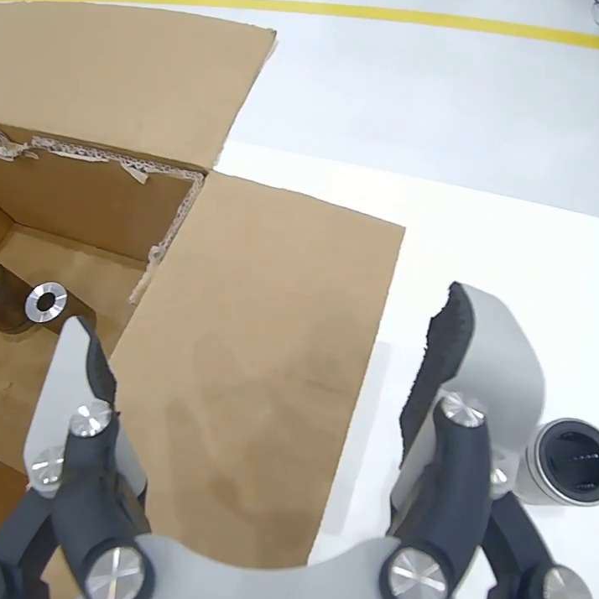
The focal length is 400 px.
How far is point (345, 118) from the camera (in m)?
1.376
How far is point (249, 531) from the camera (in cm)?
15.9
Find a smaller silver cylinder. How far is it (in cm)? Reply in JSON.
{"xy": [569, 463], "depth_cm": 23.7}
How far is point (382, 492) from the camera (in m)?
0.302
